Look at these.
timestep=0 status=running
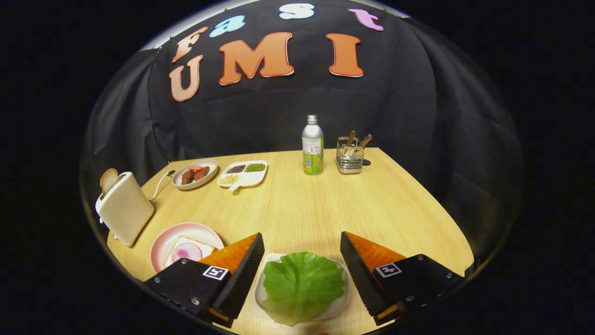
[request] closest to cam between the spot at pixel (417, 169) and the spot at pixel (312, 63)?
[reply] the spot at pixel (312, 63)
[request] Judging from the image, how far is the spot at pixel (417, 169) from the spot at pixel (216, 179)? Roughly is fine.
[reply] 39 in
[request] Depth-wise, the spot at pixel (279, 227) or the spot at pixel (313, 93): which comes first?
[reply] the spot at pixel (279, 227)
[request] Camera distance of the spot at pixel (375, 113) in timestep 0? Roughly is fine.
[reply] 24 in
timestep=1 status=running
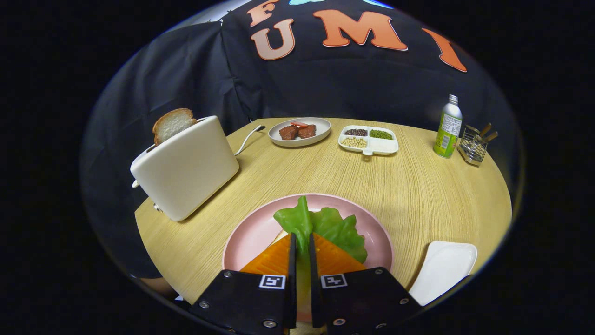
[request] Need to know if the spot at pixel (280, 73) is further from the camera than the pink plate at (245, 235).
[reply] yep
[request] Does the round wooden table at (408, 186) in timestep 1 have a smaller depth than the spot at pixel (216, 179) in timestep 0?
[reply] yep
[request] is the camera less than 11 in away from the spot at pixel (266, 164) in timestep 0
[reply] nope
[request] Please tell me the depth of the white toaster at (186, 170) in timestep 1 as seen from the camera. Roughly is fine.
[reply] 9 in
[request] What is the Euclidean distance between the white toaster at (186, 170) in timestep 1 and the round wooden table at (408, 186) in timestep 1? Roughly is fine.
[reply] 16 in
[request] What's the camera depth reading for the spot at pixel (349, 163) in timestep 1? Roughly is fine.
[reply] 13 in
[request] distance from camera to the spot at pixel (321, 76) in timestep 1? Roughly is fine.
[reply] 23 in
